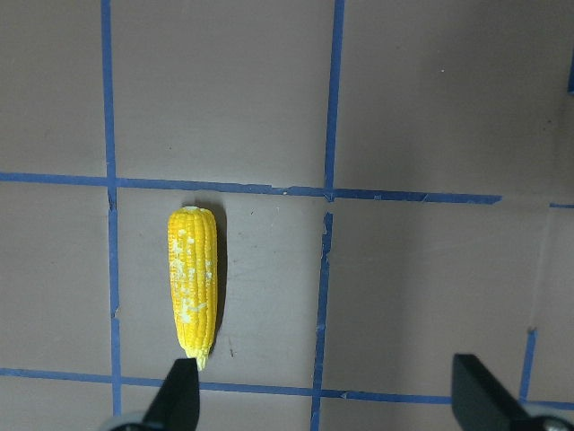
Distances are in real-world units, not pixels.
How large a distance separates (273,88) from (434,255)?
0.251 m

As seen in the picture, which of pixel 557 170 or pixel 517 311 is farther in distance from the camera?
pixel 517 311

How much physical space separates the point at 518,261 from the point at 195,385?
423 mm

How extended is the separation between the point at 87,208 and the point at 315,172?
0.839 feet

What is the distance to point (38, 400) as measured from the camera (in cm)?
50.8

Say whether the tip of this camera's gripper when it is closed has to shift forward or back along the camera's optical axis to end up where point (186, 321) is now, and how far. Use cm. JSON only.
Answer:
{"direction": "forward", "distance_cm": 27.4}

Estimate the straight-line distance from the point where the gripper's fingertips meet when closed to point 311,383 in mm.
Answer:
359

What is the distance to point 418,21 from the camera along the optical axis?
1.364ft

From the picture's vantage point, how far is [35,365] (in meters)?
0.500

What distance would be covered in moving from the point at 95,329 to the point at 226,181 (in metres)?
0.237

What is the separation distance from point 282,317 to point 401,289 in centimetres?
13.8

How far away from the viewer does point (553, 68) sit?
41.9 cm

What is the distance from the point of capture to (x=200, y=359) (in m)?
0.465

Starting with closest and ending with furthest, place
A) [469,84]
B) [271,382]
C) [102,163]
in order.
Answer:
1. [469,84]
2. [102,163]
3. [271,382]

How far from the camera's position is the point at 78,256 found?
473mm

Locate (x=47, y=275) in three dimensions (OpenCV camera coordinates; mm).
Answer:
(-278, 67, 478)

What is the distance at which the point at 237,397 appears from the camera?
19.58 inches

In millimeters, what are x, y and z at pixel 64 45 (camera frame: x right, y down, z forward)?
(-234, -179, 431)

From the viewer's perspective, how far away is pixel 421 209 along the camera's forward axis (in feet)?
1.475

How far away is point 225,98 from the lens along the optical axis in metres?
0.436

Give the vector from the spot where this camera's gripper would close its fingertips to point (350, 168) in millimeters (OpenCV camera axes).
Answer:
(52, -110, 284)

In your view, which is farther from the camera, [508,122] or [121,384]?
[121,384]

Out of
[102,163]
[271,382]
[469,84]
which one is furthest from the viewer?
[271,382]

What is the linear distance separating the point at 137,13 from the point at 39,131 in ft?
0.539

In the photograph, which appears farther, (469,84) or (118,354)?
(118,354)

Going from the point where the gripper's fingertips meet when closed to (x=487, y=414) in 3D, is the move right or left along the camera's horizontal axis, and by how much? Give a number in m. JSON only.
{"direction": "right", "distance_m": 0.044}

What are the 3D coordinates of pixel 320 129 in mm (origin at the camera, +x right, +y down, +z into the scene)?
(33, -92, 438)
